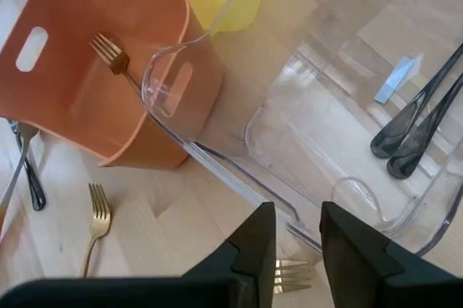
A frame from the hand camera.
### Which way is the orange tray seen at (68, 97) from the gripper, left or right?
left

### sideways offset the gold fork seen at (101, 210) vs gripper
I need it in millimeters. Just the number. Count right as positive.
-175

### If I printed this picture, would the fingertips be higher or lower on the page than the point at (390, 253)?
higher

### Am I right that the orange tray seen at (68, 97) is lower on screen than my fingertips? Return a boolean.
false

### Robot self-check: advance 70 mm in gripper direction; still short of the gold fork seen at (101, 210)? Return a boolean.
true

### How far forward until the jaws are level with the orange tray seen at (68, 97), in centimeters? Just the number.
25

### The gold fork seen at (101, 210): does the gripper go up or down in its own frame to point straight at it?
down

